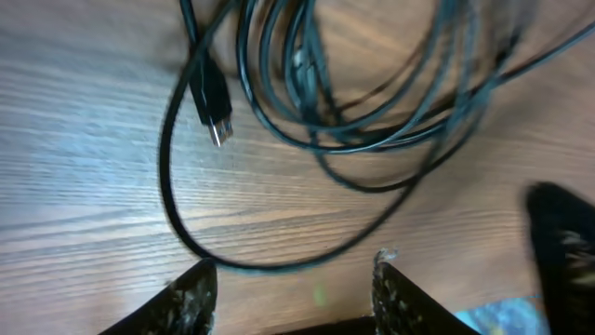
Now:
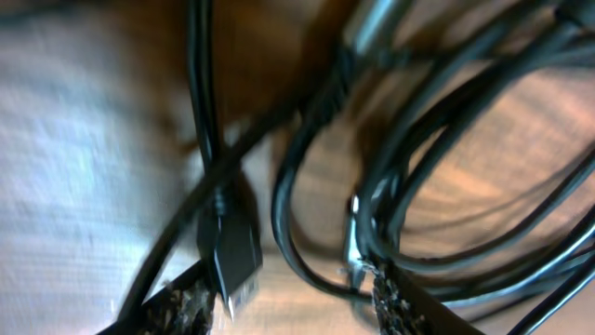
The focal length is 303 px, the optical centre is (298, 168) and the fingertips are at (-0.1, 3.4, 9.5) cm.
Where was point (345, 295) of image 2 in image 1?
[307, 146]
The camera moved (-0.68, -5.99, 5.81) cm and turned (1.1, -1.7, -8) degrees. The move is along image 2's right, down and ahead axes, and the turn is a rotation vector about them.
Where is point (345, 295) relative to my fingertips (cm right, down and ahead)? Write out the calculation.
Same point in image 1: (307, 146)
Lens distortion: small
Without the rotation = (307, 146) rotated by (-1.1, 1.7, 8) degrees = (319, 154)
Shift in y = 154 − 295 = -141 px
Pixels from centre = 154 − 168 = -14 px
Depth = (focal length × move down − pixels from centre × move ahead) / shift = (303 × (-5.99) − (-14) × 5.81) / (-141) = (-1814.97 − (-81.34)) / (-141) = -1733.63 / (-141) = 12.3 cm
Right of the camera = (x − centre x) × depth / focal length = (345 − 298) × 12.3 / 303 = 1.9 cm
Down from the camera = (y − centre y) × depth / focal length = (295 − 168) × 12.3 / 303 = 5.2 cm
From the fingertips = (right, down, depth) − fingertips = (1.9, 5.2, 12.3) − (-0.1, 3.4, 9.5) = (2.0, 1.8, 2.8) cm
Is that point where the fingertips would close? no
